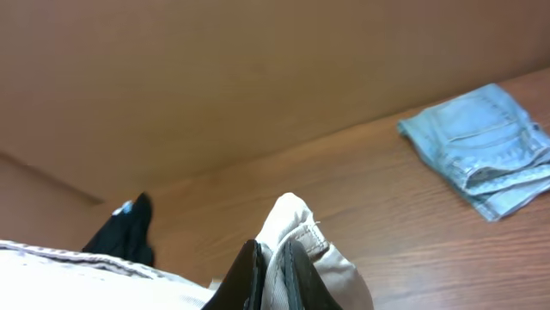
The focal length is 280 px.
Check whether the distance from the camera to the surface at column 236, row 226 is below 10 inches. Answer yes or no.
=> No
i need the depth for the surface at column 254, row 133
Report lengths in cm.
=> 80.8 centimetres
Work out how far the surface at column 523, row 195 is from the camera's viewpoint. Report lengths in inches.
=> 19.4 inches
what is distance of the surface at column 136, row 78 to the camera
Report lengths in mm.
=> 648 millimetres
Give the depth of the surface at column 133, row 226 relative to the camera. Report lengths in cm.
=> 89.0 centimetres
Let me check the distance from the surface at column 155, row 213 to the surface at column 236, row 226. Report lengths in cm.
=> 34.6 centimetres
